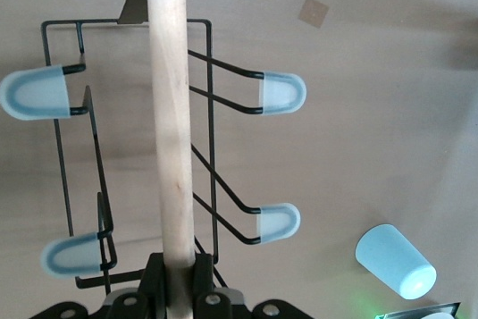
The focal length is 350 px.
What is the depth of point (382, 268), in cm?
46.9
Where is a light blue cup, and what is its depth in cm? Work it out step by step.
Location: (383, 250)
Edges: (380, 279), (412, 245)
Size in pixels = sqrt((412 - 380)^2 + (279 - 245)^2) = 47 px
True size: about 6.3 cm
Depth = focal length * true size / size in pixels = 350 * 6.3 / 47 = 46.9 cm
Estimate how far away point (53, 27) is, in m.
0.30
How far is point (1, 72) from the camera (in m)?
0.30
